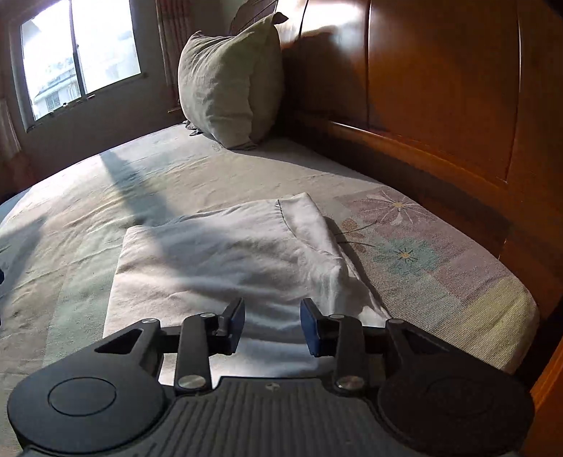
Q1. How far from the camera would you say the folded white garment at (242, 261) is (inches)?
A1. 9.4

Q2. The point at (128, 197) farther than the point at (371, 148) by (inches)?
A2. 4.2

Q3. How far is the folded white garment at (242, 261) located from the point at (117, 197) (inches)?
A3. 17.6

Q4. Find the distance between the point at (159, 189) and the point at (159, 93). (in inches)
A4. 84.0

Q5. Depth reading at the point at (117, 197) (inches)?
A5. 20.5

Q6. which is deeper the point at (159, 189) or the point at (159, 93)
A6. point at (159, 93)

